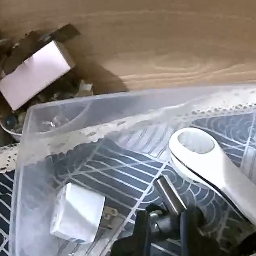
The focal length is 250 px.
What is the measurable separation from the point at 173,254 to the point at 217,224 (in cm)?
4.6

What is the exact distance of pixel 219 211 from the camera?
0.616 feet

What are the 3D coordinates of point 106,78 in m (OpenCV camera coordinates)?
(-0.029, -0.063, 0.312)

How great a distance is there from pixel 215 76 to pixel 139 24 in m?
0.138

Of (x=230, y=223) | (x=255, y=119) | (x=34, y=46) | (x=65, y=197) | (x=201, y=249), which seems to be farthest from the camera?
(x=255, y=119)

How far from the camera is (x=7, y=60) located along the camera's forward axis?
0.647ft

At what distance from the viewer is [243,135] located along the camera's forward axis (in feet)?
0.867

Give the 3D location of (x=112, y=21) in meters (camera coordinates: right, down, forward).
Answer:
(-0.021, -0.123, 0.267)

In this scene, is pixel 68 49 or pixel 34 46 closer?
pixel 34 46

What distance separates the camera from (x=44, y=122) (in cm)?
19.9

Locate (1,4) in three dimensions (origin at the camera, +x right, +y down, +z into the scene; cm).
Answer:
(-14.6, -14.0, 22.5)

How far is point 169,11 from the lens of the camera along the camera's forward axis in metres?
0.268

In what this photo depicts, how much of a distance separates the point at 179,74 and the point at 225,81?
0.247ft

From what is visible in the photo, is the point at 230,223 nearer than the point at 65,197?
No

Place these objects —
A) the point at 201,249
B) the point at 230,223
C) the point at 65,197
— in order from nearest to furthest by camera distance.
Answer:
the point at 201,249, the point at 65,197, the point at 230,223

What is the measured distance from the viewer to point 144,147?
250 mm

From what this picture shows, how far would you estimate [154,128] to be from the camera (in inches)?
10.24

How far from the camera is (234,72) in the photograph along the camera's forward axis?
336 millimetres

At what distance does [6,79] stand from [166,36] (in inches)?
7.49

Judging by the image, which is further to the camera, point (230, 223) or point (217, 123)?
point (217, 123)

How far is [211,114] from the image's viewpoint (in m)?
0.286

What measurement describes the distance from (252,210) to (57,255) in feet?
0.495

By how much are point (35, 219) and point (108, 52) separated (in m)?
0.215
